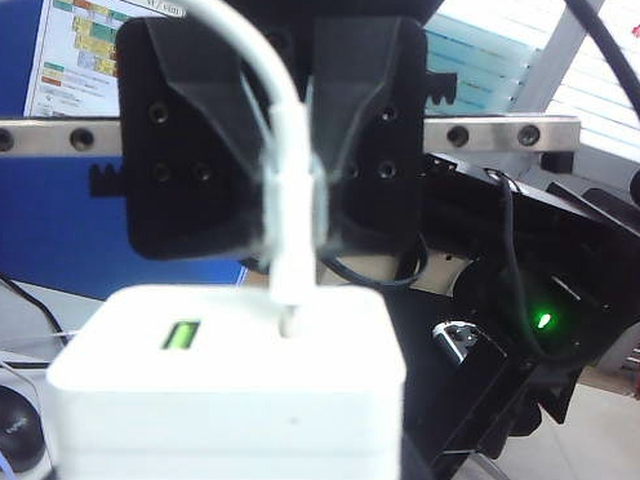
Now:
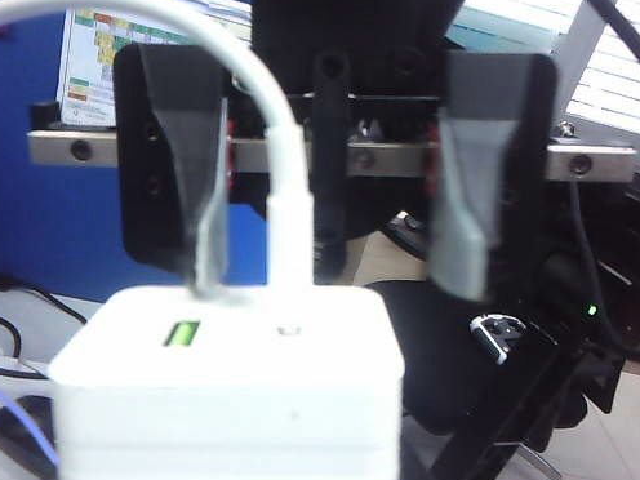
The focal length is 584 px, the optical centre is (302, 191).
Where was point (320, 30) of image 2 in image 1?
moved
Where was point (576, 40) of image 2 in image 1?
[552, 56]
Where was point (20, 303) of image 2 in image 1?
out of view
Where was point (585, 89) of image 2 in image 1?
[557, 106]
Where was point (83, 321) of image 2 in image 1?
[45, 310]
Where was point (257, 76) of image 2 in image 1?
moved
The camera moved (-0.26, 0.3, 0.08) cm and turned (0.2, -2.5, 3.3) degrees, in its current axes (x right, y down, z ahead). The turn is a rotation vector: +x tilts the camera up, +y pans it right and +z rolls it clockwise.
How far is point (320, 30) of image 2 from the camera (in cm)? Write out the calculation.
Same point in image 1: it moved, so can't triangulate
Estimated depth ≈ 18.2 cm
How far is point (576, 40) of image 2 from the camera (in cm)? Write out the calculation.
Same point in image 1: (552, 56)
Lens distortion: small
Without the rotation = (552, 56) rotated by (-0.2, 2.5, -3.3) degrees = (574, 40)
Parallax in x = 574 − 576 = -2 px, too small to triangulate
Estimated depth ≈ 164.4 cm
